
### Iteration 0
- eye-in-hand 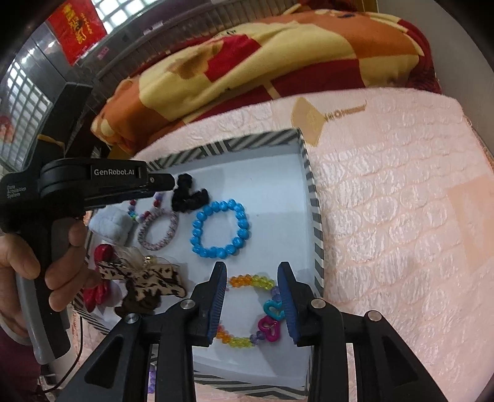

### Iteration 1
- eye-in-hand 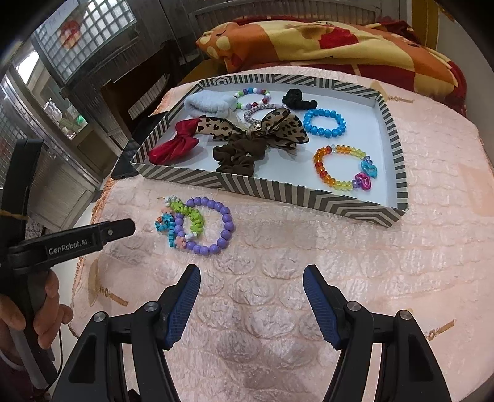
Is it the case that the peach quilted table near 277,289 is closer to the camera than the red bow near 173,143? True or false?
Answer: true
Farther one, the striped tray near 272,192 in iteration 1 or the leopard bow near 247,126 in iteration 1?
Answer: leopard bow

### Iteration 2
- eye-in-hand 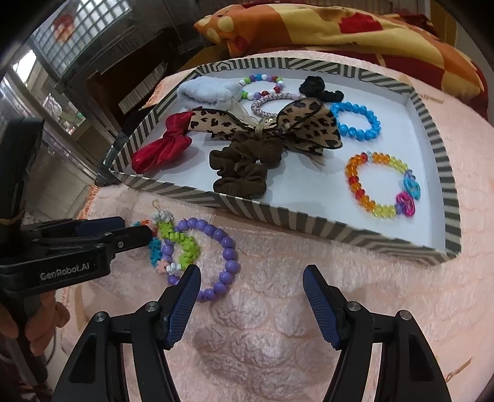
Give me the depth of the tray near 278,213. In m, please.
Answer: 0.111
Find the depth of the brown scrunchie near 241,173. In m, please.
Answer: 0.142
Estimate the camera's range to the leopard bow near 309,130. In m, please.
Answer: 0.134
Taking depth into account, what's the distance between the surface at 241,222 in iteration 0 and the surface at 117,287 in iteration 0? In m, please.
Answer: 0.195

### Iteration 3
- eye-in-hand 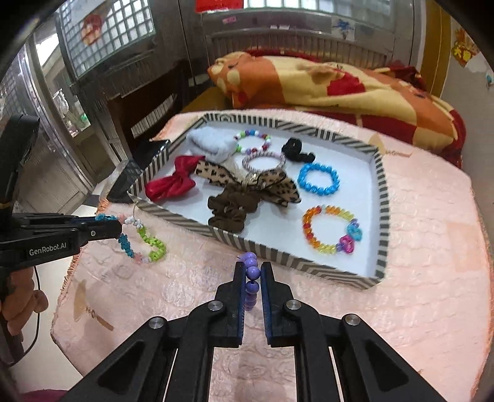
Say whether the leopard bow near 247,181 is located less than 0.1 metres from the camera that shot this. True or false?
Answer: false
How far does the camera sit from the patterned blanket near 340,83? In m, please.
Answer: 0.276
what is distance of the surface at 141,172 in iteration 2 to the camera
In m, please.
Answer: 0.167

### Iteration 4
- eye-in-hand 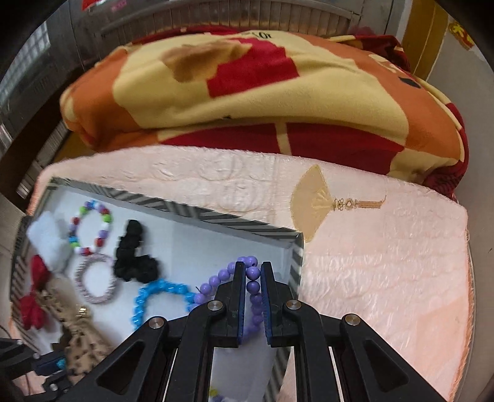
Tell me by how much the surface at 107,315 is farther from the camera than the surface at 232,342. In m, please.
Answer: 0.059

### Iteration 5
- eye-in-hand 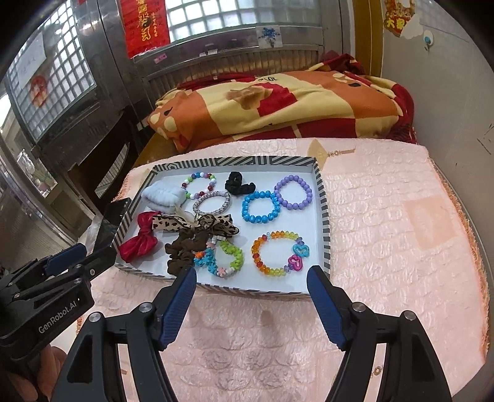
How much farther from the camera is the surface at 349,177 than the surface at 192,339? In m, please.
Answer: 0.118
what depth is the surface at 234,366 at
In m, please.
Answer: 0.173
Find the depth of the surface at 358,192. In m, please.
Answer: 0.288
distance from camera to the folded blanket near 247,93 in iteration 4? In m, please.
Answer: 0.146
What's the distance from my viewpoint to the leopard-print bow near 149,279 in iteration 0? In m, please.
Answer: 0.146
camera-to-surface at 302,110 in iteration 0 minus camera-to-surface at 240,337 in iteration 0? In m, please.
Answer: 0.062
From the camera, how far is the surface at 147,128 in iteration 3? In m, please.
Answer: 0.444
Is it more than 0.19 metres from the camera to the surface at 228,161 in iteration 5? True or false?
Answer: true
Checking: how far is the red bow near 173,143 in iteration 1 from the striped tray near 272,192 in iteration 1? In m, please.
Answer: 0.157
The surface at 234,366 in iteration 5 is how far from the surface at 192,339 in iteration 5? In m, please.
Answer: 0.061
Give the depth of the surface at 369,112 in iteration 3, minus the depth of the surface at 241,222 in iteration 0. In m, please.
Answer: 0.106
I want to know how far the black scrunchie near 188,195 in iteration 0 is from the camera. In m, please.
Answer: 0.200
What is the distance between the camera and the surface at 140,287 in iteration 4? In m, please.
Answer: 0.139
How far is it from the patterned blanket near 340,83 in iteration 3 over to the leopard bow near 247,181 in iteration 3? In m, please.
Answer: 0.291
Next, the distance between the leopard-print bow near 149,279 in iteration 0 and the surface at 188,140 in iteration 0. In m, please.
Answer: 0.181
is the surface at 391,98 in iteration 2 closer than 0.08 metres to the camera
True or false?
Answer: false
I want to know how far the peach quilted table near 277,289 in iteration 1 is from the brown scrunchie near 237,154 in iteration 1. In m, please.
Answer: 0.142
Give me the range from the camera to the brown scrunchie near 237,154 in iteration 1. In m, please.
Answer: 0.198
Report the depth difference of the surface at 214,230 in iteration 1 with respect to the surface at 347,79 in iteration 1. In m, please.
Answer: -0.053
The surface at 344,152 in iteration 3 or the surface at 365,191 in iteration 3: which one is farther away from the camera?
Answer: surface at 344,152 in iteration 3
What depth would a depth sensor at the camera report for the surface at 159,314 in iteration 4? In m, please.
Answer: 0.131
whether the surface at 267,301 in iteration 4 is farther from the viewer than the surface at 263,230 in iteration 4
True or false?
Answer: false
